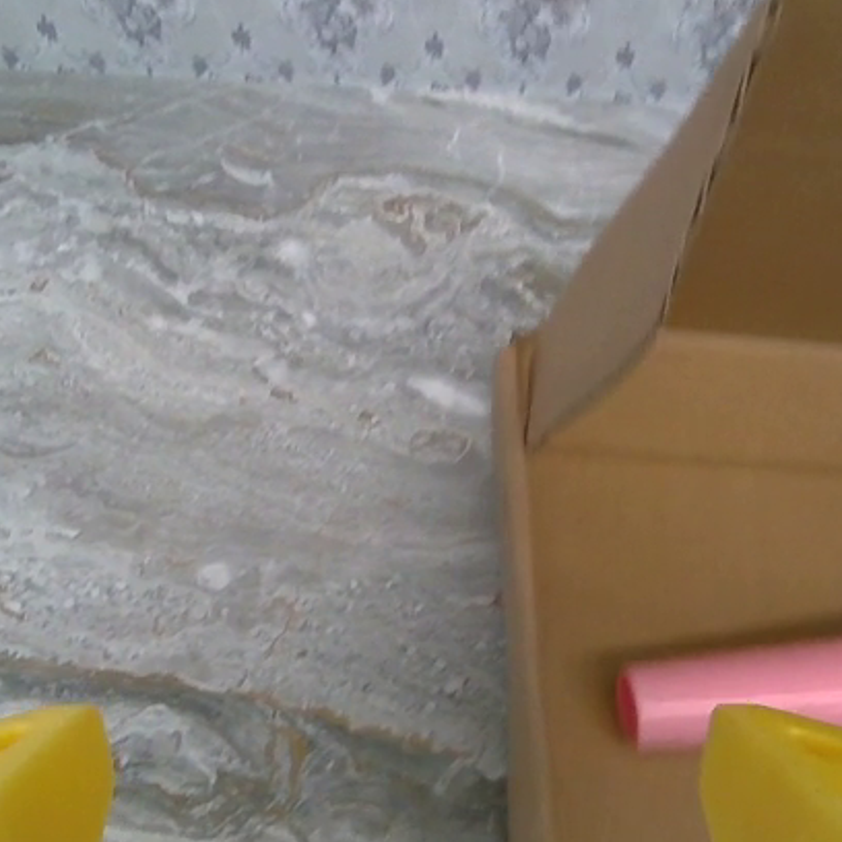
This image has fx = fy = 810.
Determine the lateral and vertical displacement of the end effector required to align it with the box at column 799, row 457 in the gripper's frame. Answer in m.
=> Right by 0.132 m, down by 0.047 m
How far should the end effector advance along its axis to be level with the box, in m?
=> ~0.173 m
